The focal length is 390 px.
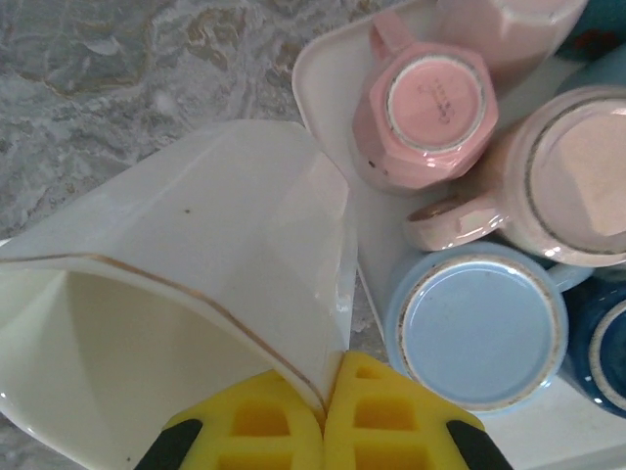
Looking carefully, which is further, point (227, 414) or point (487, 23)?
point (487, 23)

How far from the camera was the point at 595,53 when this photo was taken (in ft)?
0.846

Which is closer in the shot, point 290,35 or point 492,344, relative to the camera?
point 492,344

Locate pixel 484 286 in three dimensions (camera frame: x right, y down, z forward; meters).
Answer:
(0.093, 0.028, 0.214)

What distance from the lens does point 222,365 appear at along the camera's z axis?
122 millimetres

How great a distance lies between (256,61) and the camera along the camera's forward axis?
303mm

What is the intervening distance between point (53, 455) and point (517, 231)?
42.8 cm

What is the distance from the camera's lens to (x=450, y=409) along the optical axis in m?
0.065

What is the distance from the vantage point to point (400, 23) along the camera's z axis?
0.228 meters

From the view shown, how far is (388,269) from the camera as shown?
0.985 ft

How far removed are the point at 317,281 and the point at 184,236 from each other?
30 millimetres

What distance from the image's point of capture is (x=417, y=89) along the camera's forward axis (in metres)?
0.185

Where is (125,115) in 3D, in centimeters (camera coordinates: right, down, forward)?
(-16.0, -10.0, 31.8)

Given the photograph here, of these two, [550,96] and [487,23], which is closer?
[487,23]

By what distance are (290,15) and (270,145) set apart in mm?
231

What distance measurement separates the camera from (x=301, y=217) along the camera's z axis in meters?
0.098

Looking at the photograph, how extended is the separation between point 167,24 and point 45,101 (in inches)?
4.93
